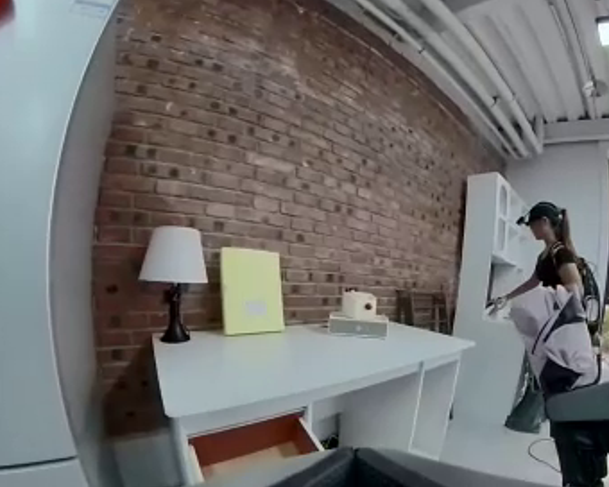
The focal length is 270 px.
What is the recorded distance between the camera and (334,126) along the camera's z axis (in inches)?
53.59

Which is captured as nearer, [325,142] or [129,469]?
[129,469]

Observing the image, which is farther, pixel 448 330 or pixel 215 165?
pixel 448 330

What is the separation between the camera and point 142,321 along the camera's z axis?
88.2cm

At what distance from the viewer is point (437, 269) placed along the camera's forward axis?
183.3cm

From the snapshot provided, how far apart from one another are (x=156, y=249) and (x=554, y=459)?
2.251 m

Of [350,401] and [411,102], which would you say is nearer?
[350,401]

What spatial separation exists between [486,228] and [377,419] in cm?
160.0

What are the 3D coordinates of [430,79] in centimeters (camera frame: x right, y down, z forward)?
(87.2, -127.8, 185.0)

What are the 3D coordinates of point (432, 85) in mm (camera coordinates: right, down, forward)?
(890, -1241, 1860)

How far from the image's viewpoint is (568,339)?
173 millimetres

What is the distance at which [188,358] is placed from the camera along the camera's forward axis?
665 millimetres

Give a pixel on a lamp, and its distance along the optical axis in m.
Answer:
[172,260], 0.787 m

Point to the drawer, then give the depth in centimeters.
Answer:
[249, 444], 55.3 centimeters

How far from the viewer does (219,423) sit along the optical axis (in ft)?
1.562

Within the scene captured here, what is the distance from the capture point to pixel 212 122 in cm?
105.5

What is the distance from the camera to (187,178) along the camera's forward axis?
3.291ft

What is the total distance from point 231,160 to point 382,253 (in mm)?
916

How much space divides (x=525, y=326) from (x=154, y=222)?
3.457ft
